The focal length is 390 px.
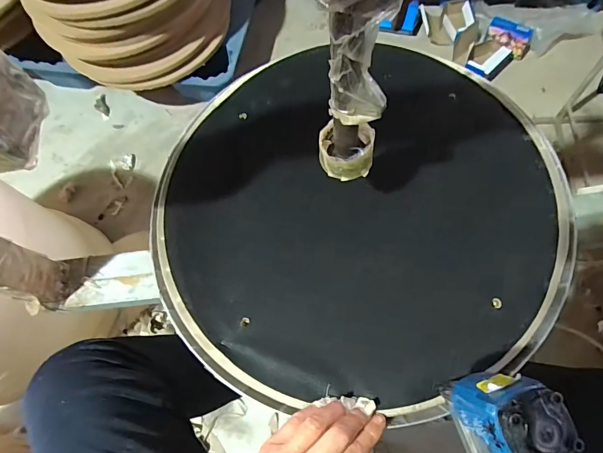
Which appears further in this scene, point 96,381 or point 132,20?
point 132,20

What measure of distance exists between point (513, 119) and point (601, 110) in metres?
0.89

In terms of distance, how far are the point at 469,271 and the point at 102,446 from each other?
0.43 metres

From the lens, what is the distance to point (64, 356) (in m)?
0.45

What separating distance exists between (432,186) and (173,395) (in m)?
0.40

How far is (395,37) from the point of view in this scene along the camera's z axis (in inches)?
50.44

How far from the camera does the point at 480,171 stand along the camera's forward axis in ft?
1.49

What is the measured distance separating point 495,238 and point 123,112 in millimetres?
1279

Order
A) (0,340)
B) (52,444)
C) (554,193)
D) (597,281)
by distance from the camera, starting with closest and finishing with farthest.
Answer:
(52,444), (554,193), (0,340), (597,281)

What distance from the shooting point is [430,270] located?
43.1 cm

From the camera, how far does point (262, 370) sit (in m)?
0.39

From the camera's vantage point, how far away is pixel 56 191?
1173 mm

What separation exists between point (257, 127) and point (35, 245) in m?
0.57

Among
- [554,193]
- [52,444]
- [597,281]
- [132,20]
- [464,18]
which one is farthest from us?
[464,18]

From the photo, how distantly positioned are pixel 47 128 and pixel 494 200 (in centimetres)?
127.2

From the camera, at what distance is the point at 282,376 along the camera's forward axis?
38.7cm

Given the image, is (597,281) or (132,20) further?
(132,20)

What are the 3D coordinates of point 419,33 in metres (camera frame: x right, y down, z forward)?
(0.381, -0.610, 1.285)

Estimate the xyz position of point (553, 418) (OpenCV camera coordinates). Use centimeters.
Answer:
(16.2, 12.3, 23.3)

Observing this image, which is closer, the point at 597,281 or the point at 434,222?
the point at 434,222

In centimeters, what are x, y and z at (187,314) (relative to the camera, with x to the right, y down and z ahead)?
(-12.2, 9.6, 42.1)

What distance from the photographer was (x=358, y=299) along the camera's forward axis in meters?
0.43

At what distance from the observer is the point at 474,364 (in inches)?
14.93
